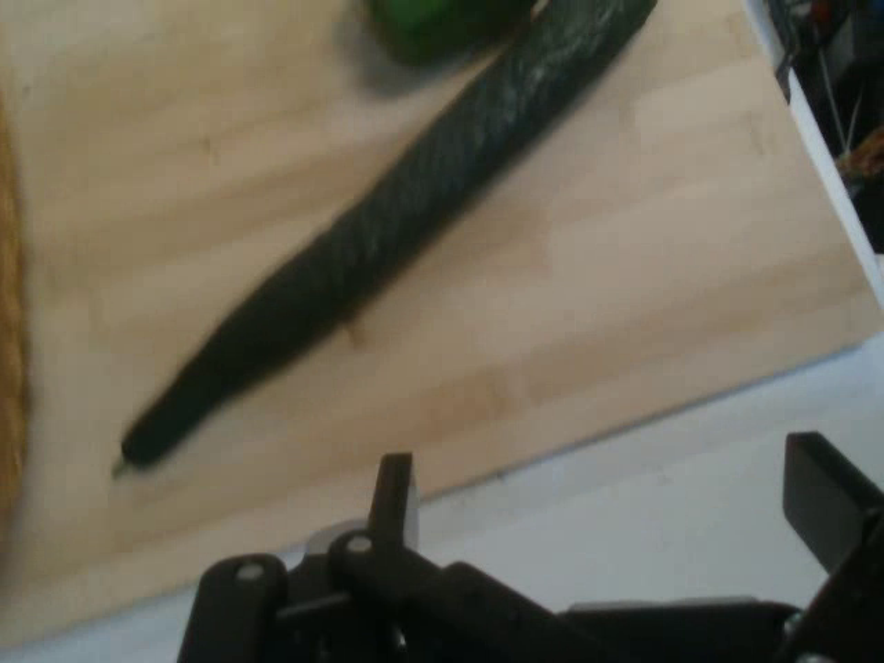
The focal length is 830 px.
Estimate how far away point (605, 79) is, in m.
0.391
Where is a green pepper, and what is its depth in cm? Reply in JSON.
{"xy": [427, 21], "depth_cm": 35.9}
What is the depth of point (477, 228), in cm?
38.1
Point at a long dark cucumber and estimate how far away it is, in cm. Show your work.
Location: (388, 220)
Opposite edges: (355, 206), (408, 260)
Size in pixels = √((408 - 355)² + (260 - 206)²) = 76 px
Real size ≈ 3.3 cm
Distance = focal length × real size / size in pixels = 830 × 3.3 / 76 = 36.0 cm
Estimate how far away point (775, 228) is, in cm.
37.5
